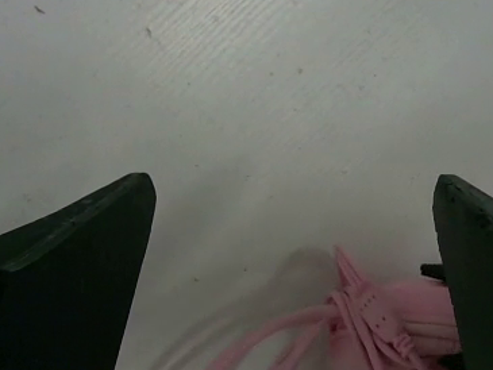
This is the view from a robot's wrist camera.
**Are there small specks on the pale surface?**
Yes, several small specks.

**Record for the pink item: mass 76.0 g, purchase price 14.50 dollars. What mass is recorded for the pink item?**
The pink item's recorded mass is 76.0 g.

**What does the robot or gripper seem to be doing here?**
Possibly reaching toward a pink item

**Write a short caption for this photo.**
A dark gripper hovers over a speckled pale surface with a pink item with strands near the lower right.

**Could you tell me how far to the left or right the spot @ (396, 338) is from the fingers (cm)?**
4.2 cm to the right.

